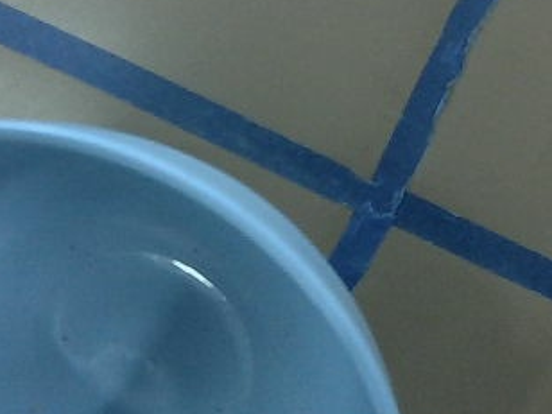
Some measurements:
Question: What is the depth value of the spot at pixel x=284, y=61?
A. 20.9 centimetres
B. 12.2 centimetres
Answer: A.

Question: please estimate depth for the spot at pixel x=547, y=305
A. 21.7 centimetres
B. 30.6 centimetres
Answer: A.

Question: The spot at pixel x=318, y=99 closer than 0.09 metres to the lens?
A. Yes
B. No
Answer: B.

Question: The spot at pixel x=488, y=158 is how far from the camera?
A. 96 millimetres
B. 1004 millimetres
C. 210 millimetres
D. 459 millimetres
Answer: C.

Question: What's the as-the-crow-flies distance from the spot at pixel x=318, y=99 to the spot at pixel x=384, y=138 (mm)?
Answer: 20 millimetres

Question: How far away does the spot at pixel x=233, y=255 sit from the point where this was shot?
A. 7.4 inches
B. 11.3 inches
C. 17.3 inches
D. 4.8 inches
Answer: A.

